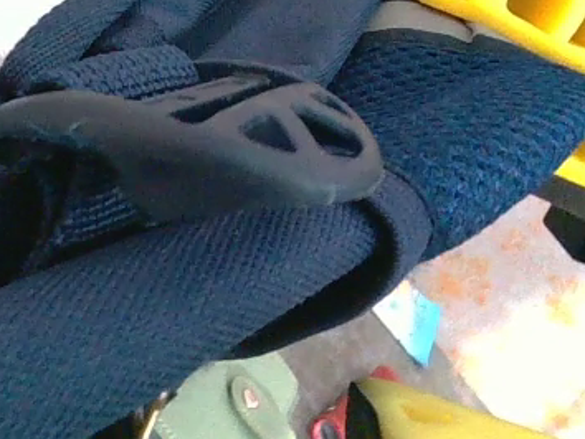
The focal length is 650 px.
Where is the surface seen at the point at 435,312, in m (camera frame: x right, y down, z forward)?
(0.122, 0.080, 0.593)

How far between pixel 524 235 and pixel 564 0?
49.0 cm

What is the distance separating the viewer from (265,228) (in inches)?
2.96

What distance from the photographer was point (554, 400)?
0.621m

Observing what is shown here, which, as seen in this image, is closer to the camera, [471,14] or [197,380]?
[471,14]

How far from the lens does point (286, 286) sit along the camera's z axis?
0.074 meters

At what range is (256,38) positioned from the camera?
0.117 metres

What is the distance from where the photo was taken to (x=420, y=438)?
0.250 ft

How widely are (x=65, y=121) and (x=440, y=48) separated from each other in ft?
0.282

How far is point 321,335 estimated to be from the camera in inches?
17.46

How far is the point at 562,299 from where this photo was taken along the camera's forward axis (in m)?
0.600

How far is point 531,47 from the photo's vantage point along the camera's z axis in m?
0.136

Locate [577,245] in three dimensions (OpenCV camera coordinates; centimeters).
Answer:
(7.8, 0.7, 19.0)

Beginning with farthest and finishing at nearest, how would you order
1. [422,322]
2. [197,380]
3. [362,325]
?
[422,322] → [362,325] → [197,380]

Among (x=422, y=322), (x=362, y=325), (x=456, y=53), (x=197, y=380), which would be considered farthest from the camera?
(x=422, y=322)

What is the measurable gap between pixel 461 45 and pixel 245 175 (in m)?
0.083

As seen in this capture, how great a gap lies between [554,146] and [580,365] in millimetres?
558

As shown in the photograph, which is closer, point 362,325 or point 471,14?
point 471,14

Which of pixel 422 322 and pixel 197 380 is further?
pixel 422 322

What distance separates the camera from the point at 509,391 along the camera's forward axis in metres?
0.634

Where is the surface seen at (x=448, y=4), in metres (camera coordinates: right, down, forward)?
(0.032, -0.045, 0.136)

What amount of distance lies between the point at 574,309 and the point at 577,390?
74mm
